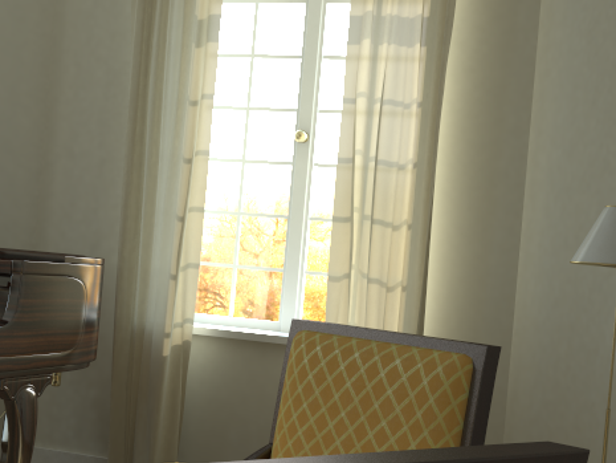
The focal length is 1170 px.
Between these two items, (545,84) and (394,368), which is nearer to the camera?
(394,368)

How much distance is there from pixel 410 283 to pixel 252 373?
1.01m

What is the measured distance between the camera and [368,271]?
570 cm

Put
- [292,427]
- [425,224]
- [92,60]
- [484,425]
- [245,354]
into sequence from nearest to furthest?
[484,425] < [292,427] < [425,224] < [245,354] < [92,60]

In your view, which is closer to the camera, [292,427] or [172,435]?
[292,427]

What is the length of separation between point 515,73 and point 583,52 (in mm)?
430

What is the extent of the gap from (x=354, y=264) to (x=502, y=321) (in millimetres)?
777

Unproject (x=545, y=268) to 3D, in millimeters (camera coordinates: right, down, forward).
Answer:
(1093, 172, 5435)

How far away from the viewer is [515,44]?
5692mm

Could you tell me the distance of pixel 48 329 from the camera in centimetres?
446

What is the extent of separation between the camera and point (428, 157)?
18.6 ft

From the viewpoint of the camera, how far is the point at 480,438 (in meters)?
2.53

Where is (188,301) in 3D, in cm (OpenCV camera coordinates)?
(-61, 36, 601)

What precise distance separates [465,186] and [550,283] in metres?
0.67

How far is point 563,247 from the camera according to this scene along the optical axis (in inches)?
210

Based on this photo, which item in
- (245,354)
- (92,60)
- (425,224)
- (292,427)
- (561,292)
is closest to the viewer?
(292,427)

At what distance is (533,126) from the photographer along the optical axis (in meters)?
5.62

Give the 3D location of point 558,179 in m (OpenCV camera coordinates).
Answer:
(1.15, -0.24, 5.41)

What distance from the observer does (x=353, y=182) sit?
18.9 feet

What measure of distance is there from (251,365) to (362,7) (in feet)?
6.21

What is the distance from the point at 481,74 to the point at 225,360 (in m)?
1.95

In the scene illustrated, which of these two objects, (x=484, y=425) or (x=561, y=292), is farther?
(x=561, y=292)

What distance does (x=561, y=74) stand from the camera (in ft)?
17.9
